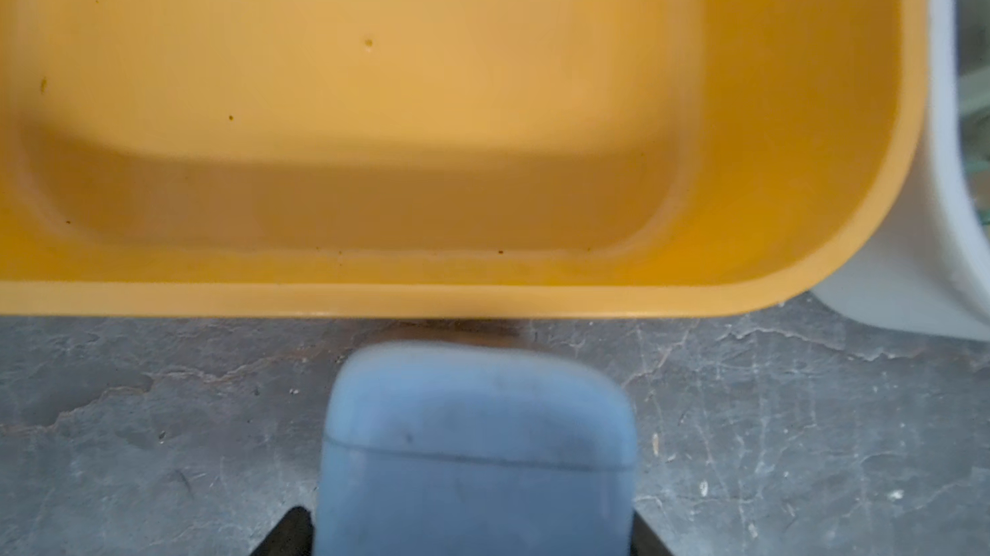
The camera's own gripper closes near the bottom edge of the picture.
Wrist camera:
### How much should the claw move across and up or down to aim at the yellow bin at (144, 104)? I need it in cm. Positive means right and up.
[-9.6, 7.2]

